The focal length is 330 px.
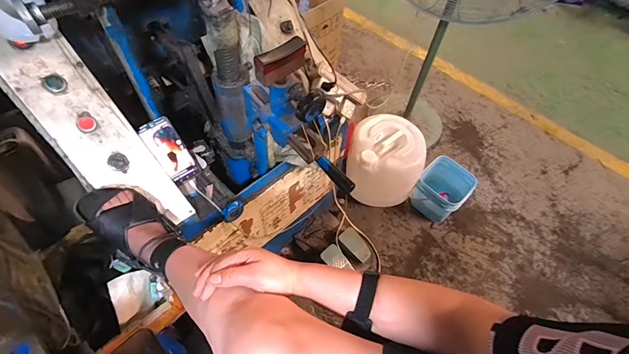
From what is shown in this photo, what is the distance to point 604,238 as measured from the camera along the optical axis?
1.50 metres

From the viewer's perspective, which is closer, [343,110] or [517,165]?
[343,110]

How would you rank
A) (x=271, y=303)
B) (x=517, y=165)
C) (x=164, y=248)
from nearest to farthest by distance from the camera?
(x=271, y=303), (x=164, y=248), (x=517, y=165)

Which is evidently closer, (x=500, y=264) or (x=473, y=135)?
(x=500, y=264)

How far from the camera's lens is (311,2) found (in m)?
1.30

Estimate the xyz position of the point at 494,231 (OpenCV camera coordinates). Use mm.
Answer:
(840, 255, 1512)

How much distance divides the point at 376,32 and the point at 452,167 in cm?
128.2

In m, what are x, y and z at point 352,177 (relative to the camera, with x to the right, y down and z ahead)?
(0.163, 0.003, 1.405)

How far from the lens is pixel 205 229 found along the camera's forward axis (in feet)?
2.66

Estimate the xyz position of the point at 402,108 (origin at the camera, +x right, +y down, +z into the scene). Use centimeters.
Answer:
(49.7, -38.6, 184.6)

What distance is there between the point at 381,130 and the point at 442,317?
104.7 centimetres

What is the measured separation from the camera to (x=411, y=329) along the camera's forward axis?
396mm

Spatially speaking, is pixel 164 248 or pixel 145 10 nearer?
pixel 164 248

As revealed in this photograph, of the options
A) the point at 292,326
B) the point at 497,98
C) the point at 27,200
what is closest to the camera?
the point at 292,326

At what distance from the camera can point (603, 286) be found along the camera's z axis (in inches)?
54.01

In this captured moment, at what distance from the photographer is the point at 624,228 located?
5.012 feet

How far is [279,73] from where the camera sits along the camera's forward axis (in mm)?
515

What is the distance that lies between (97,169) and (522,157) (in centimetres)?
191.3

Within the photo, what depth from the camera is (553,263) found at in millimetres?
1413

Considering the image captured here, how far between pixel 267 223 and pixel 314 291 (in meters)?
0.62

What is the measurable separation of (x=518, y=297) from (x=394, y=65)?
1.51 meters

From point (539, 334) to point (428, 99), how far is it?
1.84 meters

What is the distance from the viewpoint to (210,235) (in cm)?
86.4
